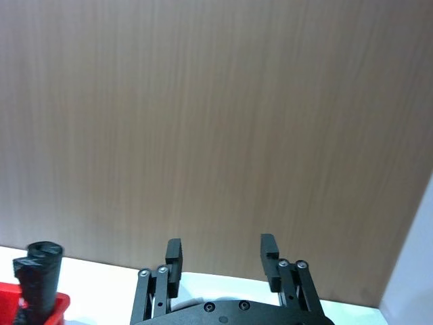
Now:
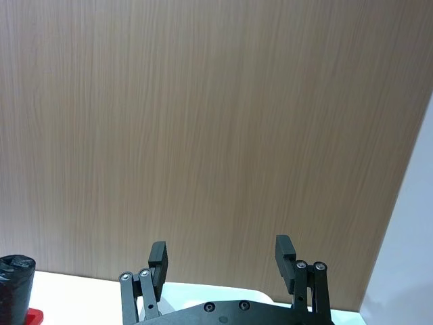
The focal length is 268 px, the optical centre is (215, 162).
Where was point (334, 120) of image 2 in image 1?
[360, 113]
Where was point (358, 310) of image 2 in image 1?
[378, 306]
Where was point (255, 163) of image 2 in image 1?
[277, 156]
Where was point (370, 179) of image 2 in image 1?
[396, 174]
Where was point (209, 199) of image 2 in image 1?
[229, 191]
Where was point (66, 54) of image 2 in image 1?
[90, 45]
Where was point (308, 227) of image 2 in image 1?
[329, 221]
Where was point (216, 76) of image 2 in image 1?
[239, 67]
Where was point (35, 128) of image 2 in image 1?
[60, 118]
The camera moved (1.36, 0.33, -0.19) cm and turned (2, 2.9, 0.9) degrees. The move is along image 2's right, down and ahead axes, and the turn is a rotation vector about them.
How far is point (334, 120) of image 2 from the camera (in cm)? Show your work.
Same point in image 1: (360, 113)
Lens distortion: small
Without the rotation = (360, 113) rotated by (-2, -2.9, -0.9) degrees = (341, 122)
Shift in x = 341 − 334 = 7 px, too small to triangulate
Estimated depth ≈ 46.2 cm
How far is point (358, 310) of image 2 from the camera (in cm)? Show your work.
Same point in image 1: (378, 306)
Lens distortion: small
Without the rotation = (378, 306) rotated by (-2, -2.9, -0.9) degrees = (365, 311)
Shift in x = 365 − 358 = 7 px, too small to triangulate
Estimated depth ≈ 56.6 cm
